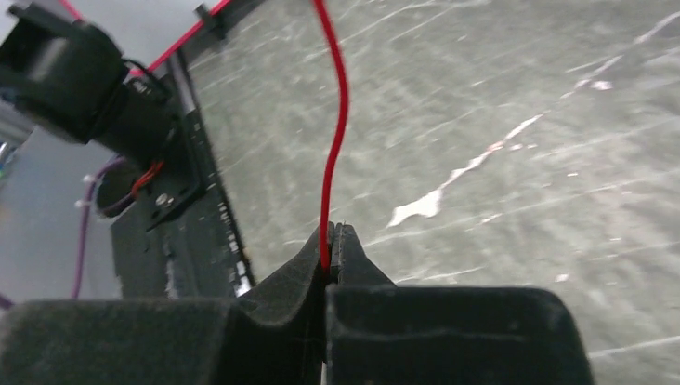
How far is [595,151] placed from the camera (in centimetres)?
21.7

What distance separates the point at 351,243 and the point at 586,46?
22.6cm

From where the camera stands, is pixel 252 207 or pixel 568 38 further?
pixel 252 207

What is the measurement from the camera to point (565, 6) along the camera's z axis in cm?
26.5

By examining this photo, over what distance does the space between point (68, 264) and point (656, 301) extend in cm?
48.2

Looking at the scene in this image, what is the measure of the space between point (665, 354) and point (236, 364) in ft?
0.679

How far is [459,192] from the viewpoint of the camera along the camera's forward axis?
247mm

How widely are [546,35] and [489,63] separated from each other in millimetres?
40

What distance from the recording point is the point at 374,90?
1.040 feet

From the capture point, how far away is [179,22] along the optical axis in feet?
1.503

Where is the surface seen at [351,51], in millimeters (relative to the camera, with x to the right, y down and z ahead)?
(10, -123, 350)

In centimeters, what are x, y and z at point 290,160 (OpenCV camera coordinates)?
(-4.0, -2.6, 33.0)

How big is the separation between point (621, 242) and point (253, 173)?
265 mm

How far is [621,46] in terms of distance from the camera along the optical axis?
0.235 m

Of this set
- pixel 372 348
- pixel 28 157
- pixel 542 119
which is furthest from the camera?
pixel 28 157

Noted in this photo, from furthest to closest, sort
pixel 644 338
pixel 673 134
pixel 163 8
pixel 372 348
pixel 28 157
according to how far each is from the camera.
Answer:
pixel 28 157 → pixel 163 8 → pixel 673 134 → pixel 644 338 → pixel 372 348

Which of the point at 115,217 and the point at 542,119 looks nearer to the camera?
the point at 542,119

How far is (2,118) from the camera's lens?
0.604 meters

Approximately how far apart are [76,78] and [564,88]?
0.347 meters

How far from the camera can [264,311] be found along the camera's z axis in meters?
0.070

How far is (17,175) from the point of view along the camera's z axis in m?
0.574

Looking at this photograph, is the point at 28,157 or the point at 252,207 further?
the point at 28,157

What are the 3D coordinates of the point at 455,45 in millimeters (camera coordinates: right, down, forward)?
(87, -111, 297)
